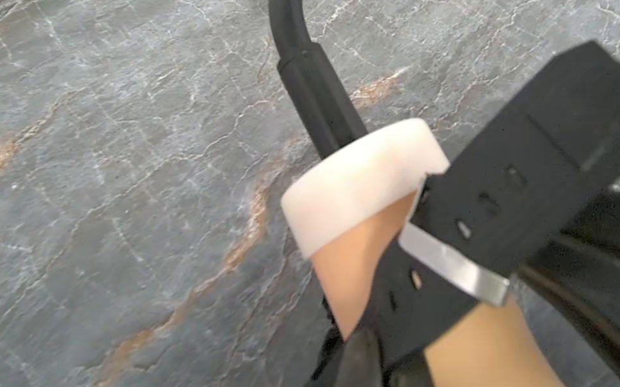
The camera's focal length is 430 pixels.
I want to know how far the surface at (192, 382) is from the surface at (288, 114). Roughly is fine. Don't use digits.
eleven centimetres
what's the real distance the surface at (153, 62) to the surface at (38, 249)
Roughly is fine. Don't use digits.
nine centimetres
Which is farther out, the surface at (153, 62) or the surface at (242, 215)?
the surface at (153, 62)
